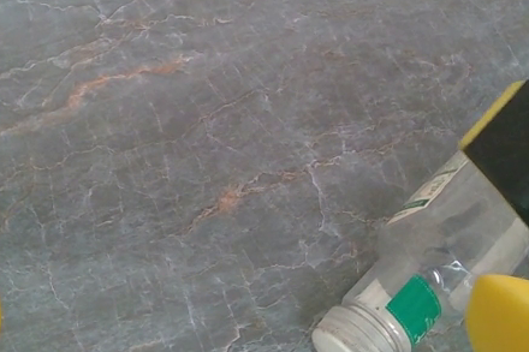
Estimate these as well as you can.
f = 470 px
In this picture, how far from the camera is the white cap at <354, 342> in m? About 0.22 meters.
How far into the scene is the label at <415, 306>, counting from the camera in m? About 0.23 meters.
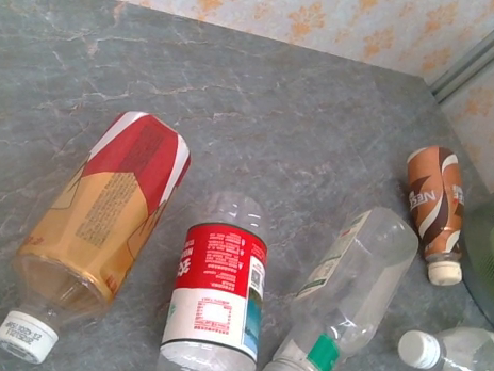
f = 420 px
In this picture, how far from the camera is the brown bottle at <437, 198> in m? About 0.47 meters.
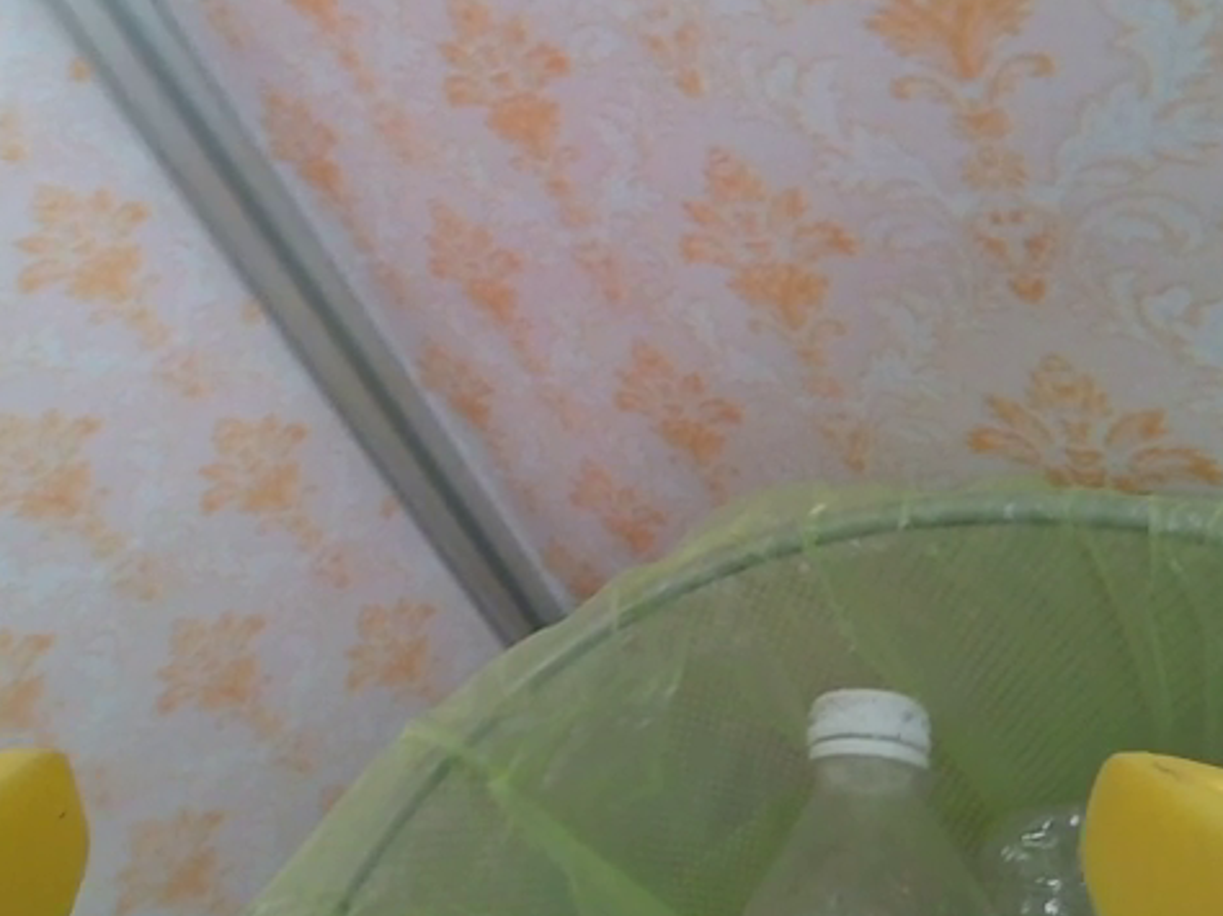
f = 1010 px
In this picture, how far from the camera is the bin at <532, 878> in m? About 0.26 meters.
